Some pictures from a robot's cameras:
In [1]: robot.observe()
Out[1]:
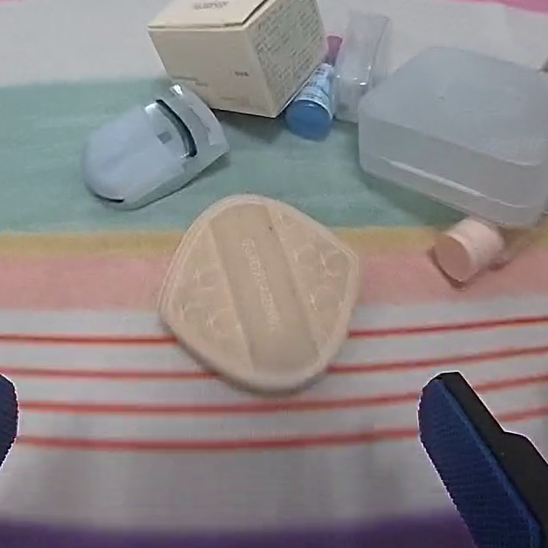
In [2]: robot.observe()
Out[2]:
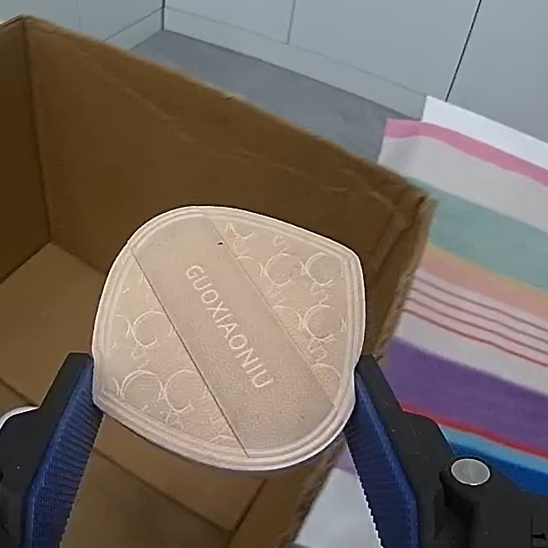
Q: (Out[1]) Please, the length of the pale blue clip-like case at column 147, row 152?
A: Roughly 5.8cm.
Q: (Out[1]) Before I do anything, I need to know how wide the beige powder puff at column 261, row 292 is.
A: 6.3cm
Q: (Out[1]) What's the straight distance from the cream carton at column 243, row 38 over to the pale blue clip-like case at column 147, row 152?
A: Around 5.6cm.
